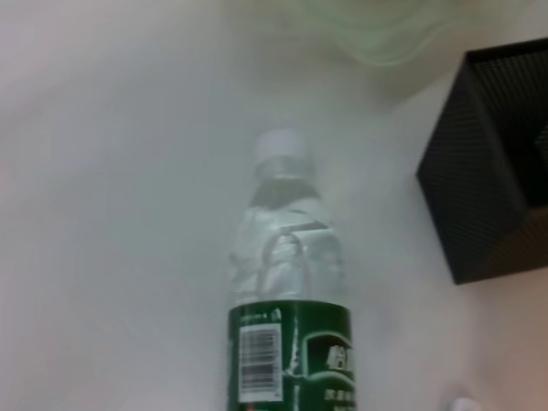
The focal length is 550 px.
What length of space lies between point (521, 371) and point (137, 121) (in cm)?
26.2

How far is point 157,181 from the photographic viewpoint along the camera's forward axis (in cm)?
33.6

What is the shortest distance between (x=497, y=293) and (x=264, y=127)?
6.48 inches

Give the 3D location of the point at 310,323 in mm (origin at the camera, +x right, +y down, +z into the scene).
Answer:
(15, 50, 234)

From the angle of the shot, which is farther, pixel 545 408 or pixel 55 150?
pixel 55 150

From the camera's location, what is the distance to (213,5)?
1.268 ft

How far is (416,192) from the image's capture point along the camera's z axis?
12.78 inches

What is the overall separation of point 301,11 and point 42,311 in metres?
0.248

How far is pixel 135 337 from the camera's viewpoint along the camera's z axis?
300 mm

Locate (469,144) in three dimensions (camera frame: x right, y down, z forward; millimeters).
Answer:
(84, -26, 239)

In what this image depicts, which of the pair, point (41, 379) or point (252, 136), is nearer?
point (41, 379)

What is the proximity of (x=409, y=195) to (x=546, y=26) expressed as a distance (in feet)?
0.506

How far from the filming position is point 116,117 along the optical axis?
35.5 centimetres

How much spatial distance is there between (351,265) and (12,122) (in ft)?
0.766

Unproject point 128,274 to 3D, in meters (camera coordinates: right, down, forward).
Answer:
(-0.082, 0.039, 0.314)

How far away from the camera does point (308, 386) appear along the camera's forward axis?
225mm

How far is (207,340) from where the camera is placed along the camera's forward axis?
297 millimetres

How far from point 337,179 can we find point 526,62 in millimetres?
124

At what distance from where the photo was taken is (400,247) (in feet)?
1.024

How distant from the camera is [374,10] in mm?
371

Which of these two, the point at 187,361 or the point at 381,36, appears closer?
the point at 187,361
